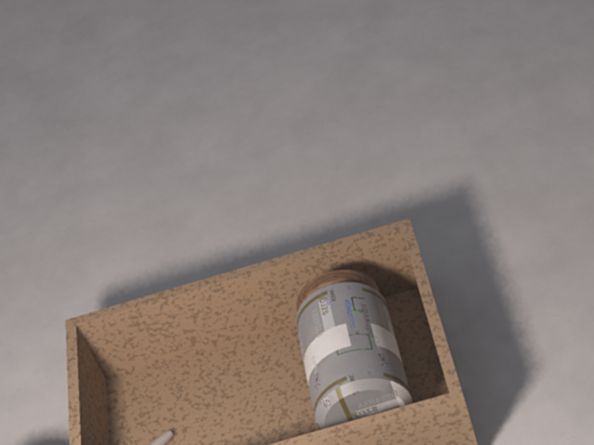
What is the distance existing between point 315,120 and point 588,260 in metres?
0.345

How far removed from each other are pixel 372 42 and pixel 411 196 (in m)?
0.245

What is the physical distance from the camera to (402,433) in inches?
42.45

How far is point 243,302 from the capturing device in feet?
4.052

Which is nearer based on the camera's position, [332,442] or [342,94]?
[332,442]

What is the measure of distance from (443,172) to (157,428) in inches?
14.08

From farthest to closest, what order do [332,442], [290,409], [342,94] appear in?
[342,94]
[290,409]
[332,442]

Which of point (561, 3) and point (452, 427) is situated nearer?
point (452, 427)

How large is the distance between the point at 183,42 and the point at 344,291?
0.536 meters

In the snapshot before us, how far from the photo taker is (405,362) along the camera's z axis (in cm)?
119.7

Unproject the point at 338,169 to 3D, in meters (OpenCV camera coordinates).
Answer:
(0.039, -0.051, 1.394)

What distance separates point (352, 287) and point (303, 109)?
344 millimetres

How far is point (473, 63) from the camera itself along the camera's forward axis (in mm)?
1454

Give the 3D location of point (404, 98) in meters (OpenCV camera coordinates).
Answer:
(0.105, -0.122, 1.443)

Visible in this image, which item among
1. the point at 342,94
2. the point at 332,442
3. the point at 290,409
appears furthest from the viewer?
the point at 342,94

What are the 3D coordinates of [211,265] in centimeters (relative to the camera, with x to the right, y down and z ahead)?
(-7.9, 3.9, 134.4)

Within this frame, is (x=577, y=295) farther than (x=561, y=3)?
No

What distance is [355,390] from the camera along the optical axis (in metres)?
1.097

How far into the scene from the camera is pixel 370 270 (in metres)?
1.231

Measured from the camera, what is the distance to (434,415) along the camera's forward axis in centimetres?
107.0

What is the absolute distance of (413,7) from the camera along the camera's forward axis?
5.071ft

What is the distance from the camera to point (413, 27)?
59.90 inches

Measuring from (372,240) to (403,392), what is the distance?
152 millimetres
